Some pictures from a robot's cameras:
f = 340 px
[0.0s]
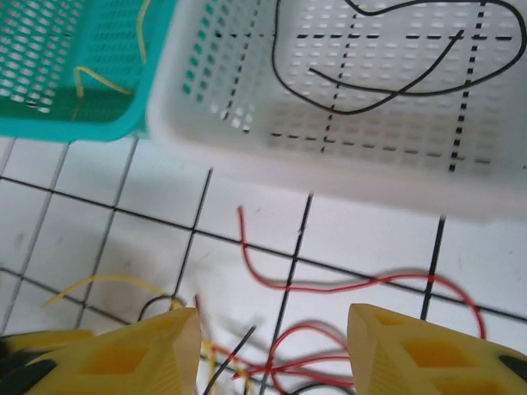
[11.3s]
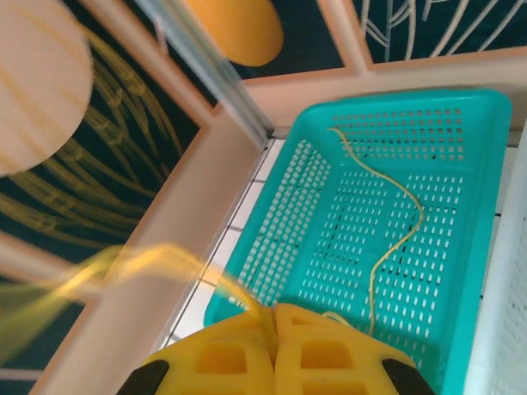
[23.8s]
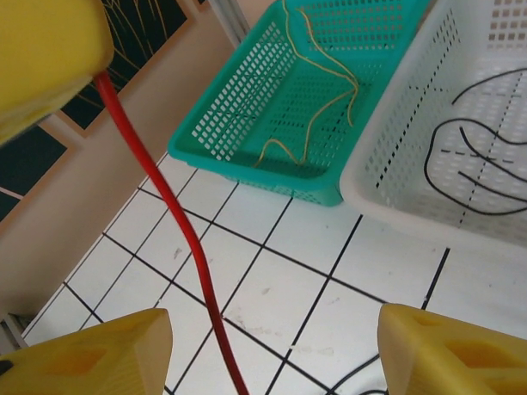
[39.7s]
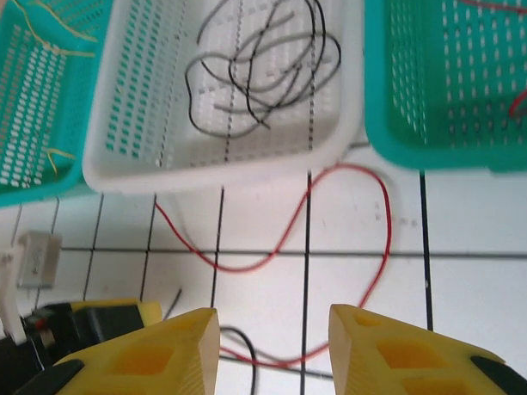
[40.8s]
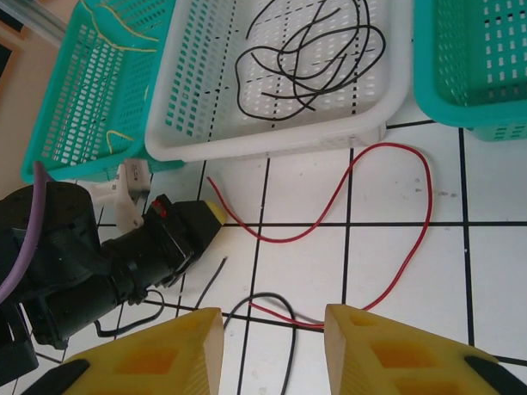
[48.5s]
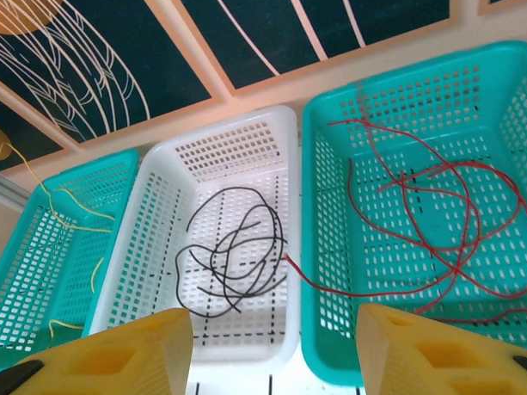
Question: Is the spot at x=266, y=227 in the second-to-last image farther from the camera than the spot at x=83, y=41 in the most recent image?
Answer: no

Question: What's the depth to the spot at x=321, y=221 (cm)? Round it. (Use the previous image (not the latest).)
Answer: 35 centimeters

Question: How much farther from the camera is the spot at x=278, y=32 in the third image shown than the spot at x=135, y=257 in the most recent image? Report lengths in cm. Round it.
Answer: 10 centimeters

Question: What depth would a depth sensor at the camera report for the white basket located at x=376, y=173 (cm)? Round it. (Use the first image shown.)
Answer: 16 centimeters

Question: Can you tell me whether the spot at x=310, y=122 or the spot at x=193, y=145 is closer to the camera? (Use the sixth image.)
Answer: the spot at x=310, y=122

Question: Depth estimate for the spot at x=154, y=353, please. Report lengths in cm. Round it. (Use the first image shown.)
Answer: 7 centimeters

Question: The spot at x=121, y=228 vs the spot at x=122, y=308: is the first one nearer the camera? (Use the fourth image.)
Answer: no

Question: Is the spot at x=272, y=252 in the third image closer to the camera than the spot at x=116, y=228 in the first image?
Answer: no

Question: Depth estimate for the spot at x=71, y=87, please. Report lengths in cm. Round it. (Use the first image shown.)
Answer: 40 centimeters

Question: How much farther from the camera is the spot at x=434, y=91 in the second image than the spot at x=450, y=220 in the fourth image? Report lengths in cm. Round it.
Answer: 13 centimeters

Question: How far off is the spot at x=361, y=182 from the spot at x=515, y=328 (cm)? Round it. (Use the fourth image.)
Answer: 15 centimeters

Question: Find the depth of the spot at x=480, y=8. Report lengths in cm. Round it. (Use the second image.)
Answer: 35 centimeters

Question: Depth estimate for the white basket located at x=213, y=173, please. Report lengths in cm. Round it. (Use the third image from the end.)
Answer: 25 centimeters

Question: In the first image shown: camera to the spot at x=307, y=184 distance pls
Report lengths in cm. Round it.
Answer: 18 centimeters

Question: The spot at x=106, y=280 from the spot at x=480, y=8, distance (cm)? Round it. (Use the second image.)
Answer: 60 centimeters

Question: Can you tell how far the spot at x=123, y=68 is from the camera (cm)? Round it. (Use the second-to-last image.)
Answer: 63 centimeters

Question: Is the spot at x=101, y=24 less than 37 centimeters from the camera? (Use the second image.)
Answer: no

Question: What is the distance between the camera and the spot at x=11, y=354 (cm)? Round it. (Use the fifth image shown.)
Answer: 23 centimeters

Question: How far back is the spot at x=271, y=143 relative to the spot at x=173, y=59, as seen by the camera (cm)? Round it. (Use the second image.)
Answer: 13 centimeters

